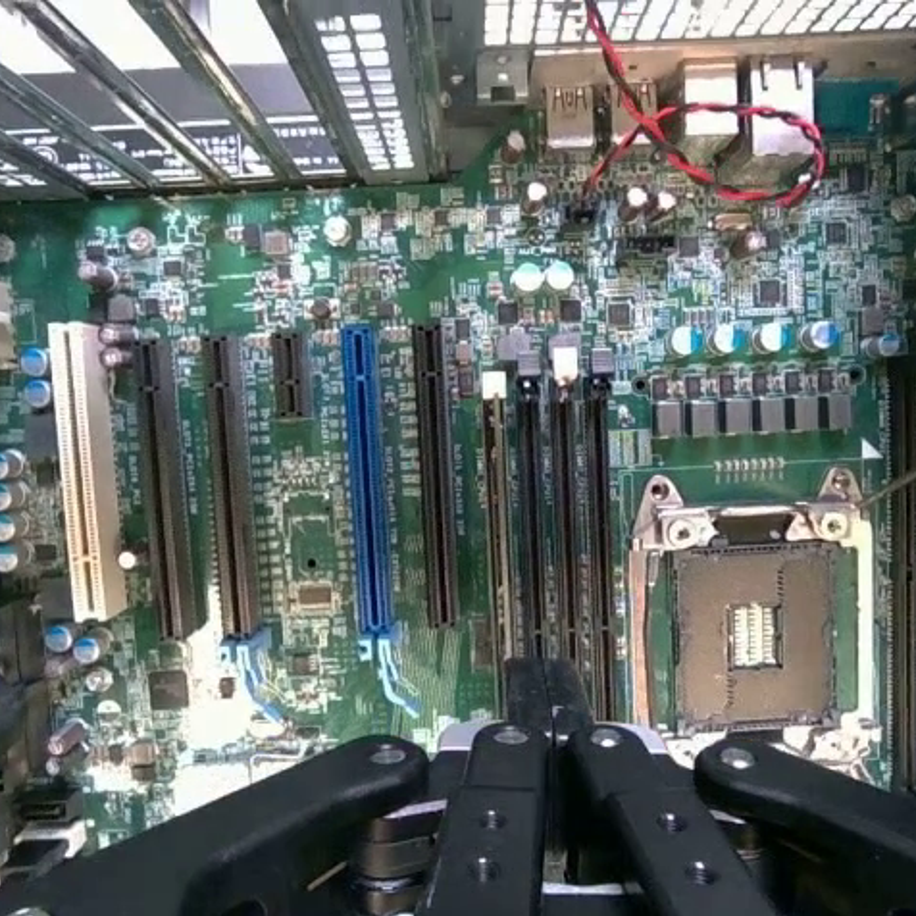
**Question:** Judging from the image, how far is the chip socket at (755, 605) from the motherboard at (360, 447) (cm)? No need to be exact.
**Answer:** 13 cm

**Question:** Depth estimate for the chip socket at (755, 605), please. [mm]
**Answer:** 236 mm

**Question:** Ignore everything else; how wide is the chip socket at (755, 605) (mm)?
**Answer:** 48 mm

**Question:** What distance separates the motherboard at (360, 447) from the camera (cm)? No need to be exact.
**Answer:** 22 cm

